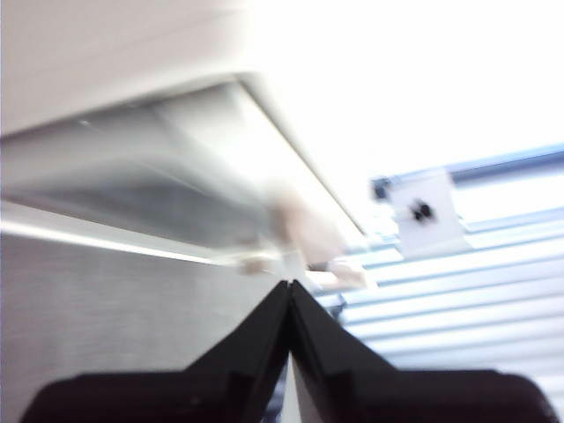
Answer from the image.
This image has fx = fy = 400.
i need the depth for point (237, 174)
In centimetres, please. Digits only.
19.1

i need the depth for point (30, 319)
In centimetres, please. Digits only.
25.1

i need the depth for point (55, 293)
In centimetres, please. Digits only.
27.2

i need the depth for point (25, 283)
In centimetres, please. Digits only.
25.2

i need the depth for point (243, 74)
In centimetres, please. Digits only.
12.5

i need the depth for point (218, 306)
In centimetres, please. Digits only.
49.8

